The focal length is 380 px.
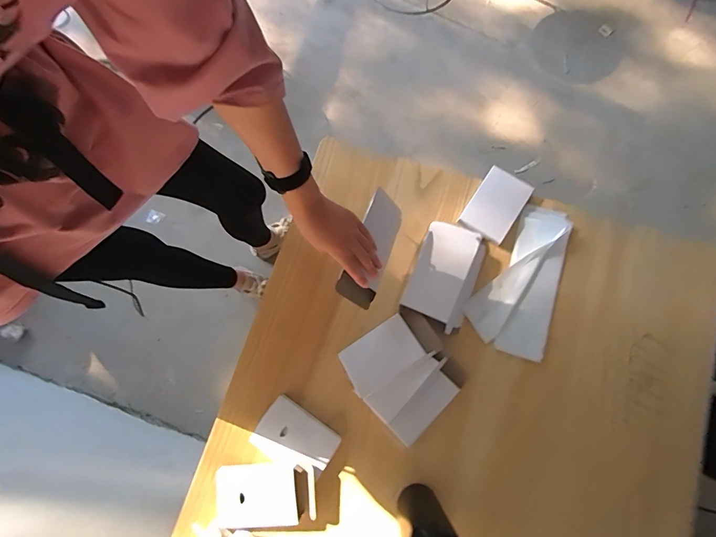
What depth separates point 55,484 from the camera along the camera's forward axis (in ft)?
2.59

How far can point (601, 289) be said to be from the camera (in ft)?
2.29

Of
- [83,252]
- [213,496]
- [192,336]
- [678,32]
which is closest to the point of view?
[83,252]

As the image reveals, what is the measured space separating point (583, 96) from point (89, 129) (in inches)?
58.46

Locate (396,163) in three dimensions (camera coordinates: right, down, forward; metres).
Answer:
(0.076, -0.209, 0.760)

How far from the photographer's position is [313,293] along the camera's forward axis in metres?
0.72

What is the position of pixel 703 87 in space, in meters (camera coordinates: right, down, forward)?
(1.219, -0.639, 1.352)

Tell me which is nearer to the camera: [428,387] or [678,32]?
[428,387]

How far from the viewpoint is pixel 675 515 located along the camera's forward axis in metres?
0.62

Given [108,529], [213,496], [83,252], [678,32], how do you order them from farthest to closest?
[678,32], [108,529], [213,496], [83,252]

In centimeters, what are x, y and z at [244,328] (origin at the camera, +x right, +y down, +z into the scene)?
(-37.3, 19.5, 125.5)

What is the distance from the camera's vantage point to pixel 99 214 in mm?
561

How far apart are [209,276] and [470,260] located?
2.371 ft

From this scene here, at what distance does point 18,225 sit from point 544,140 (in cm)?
142.3

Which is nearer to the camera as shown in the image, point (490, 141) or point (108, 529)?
point (108, 529)

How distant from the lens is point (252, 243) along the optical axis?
116.7 cm

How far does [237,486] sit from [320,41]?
57.92 inches

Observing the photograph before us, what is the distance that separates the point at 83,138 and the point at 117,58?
0.23 metres

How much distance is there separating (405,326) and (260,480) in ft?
1.13

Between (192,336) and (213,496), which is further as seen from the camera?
(192,336)

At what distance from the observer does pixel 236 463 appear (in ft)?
2.10

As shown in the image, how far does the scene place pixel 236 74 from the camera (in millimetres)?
334

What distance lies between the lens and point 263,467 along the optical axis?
2.051 ft
